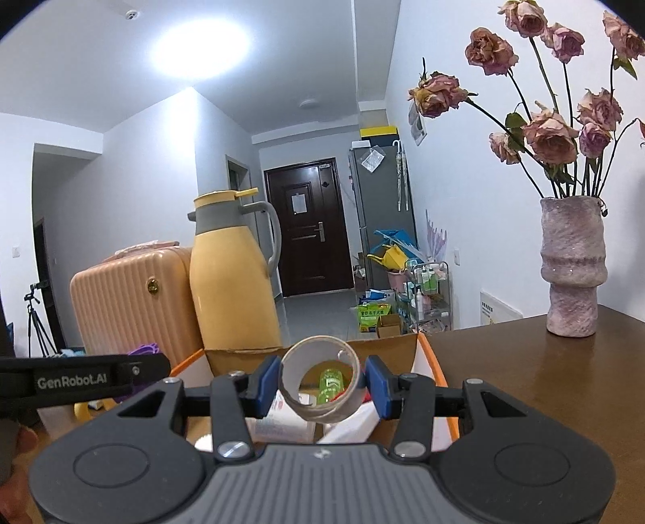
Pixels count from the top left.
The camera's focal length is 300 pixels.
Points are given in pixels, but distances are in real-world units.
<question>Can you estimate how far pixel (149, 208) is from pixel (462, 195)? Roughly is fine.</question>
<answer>9 ft.</answer>
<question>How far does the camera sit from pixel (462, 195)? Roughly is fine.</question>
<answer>5 ft.</answer>
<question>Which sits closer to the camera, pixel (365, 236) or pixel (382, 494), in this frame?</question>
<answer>Pixel (382, 494).</answer>
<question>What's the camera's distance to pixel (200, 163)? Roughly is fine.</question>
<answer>8 ft.</answer>
